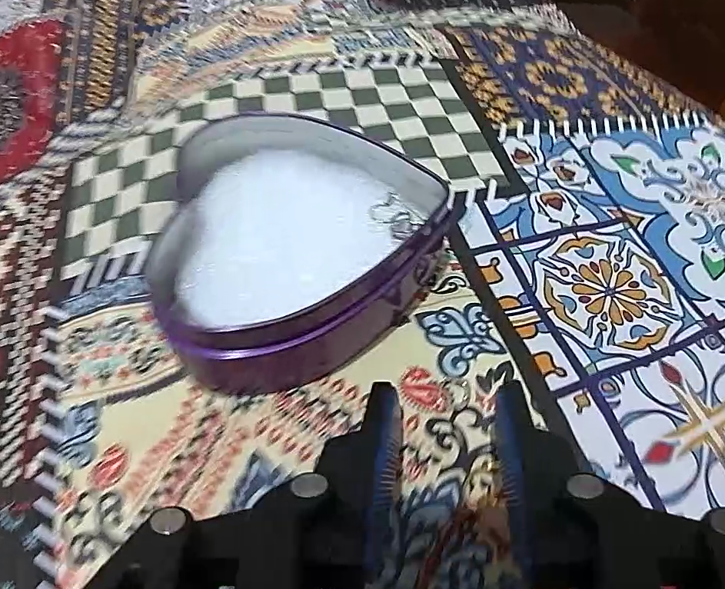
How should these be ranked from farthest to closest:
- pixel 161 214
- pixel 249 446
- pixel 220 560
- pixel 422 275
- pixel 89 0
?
pixel 89 0
pixel 161 214
pixel 422 275
pixel 249 446
pixel 220 560

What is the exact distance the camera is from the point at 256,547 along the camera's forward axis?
0.067m

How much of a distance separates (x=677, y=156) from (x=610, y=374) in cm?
16.8

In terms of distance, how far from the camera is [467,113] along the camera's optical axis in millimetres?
227

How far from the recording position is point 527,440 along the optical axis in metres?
0.092

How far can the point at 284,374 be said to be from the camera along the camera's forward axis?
13.5cm

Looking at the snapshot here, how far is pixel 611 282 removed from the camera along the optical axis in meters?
0.170

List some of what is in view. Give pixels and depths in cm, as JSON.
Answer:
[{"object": "purple heart-shaped box", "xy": [303, 252], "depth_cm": 15.0}, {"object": "bedspread", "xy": [633, 275], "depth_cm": 17.1}]

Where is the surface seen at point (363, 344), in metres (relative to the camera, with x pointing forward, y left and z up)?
(0.150, 0.000, -0.016)

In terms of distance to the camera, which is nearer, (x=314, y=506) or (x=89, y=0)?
(x=314, y=506)

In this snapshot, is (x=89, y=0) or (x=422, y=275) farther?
(x=89, y=0)

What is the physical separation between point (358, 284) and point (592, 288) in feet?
0.324

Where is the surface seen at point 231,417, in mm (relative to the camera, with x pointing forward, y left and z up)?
(139, 41, -37)

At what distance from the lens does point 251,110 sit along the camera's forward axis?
0.216m

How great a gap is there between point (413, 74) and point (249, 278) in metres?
0.164

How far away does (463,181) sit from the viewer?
0.659 ft

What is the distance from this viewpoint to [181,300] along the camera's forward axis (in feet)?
0.448

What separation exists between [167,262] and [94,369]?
2.30 inches
